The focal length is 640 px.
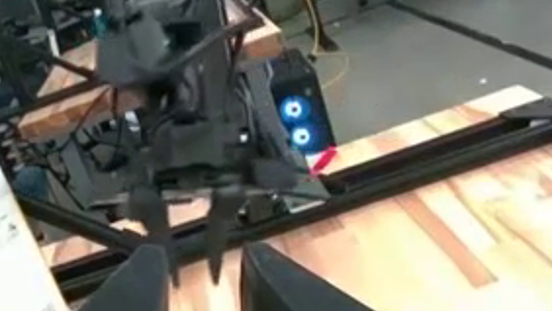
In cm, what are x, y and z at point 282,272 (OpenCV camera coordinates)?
(0.1, 1.7, 9.6)

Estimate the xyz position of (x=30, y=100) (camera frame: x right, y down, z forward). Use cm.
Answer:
(-74.1, -16.8, 182.9)

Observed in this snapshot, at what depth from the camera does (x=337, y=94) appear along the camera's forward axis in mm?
3378

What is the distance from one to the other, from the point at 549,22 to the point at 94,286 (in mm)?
3172

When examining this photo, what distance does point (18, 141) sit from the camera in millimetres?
1710

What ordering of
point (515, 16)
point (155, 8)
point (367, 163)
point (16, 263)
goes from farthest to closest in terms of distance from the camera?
point (515, 16) → point (367, 163) → point (16, 263) → point (155, 8)

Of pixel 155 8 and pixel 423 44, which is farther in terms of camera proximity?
pixel 423 44

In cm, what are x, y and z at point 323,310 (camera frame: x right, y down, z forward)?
(0.6, 2.0, 8.4)

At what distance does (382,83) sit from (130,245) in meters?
2.711

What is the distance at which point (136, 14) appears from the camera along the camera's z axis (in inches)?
19.13

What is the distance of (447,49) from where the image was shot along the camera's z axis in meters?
3.487

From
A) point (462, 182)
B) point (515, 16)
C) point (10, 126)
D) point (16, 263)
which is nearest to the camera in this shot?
point (16, 263)

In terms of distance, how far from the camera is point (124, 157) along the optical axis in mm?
517

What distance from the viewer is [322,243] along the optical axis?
729 mm

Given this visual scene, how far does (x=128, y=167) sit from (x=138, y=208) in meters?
0.036

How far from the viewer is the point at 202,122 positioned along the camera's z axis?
50.1cm

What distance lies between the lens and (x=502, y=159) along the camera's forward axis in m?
0.785

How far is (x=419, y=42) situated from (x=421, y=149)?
9.847 ft

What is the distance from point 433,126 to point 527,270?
321mm

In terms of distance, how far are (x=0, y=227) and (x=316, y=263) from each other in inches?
13.16

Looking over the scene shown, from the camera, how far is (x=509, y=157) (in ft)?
2.577

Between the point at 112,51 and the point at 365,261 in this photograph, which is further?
the point at 365,261
